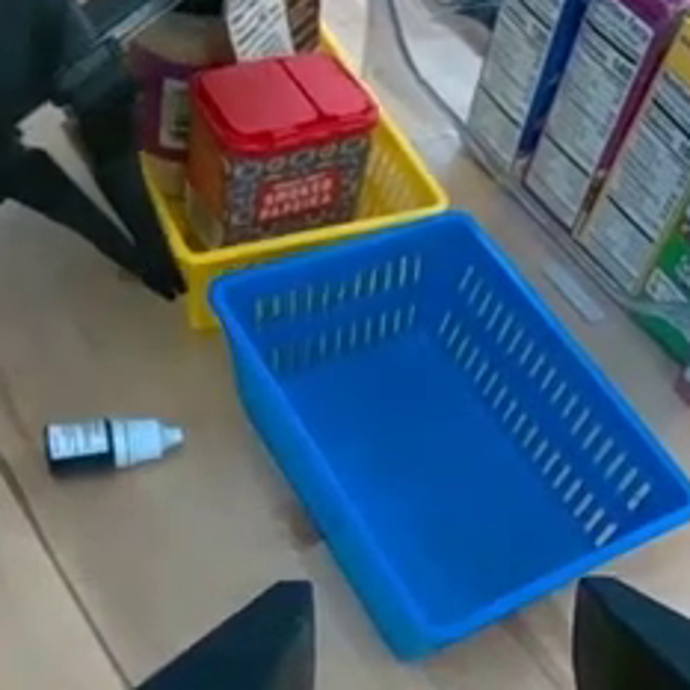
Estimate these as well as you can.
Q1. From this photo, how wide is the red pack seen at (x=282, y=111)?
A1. About 0.072 meters

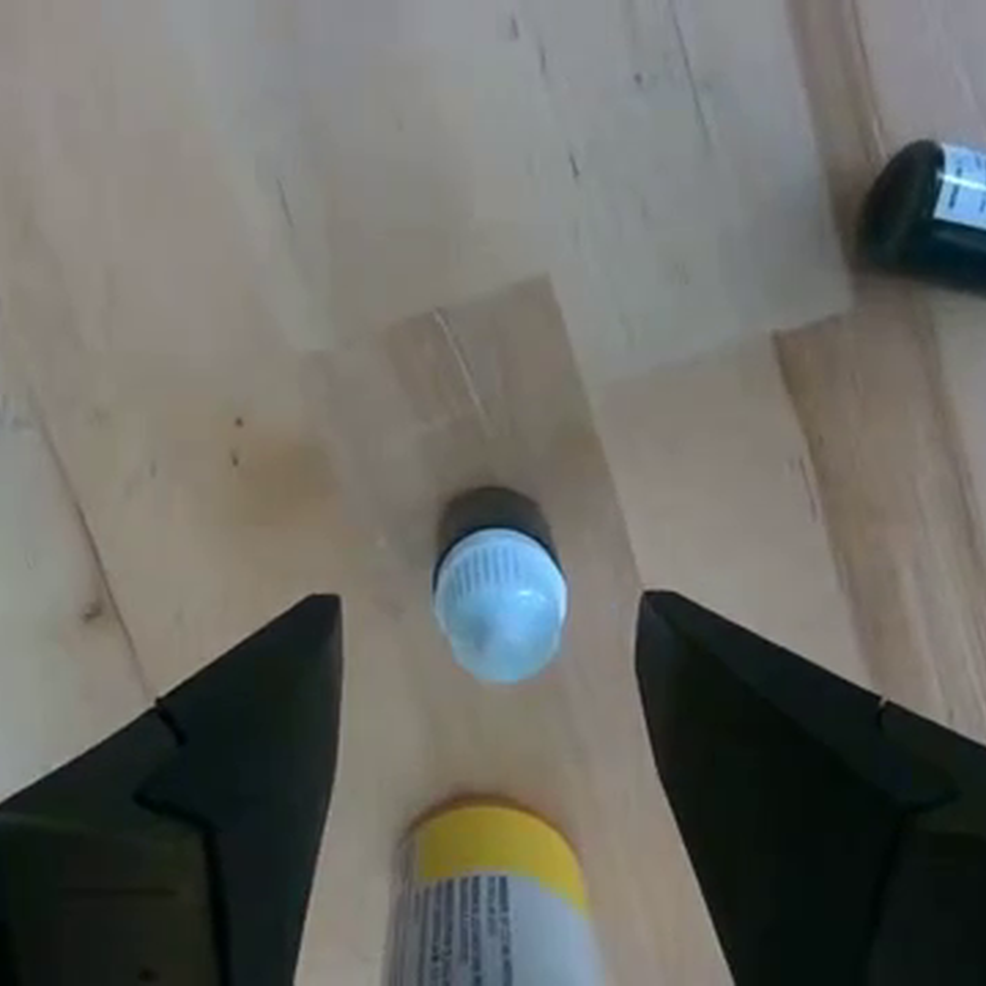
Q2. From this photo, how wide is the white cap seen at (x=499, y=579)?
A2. About 0.017 meters

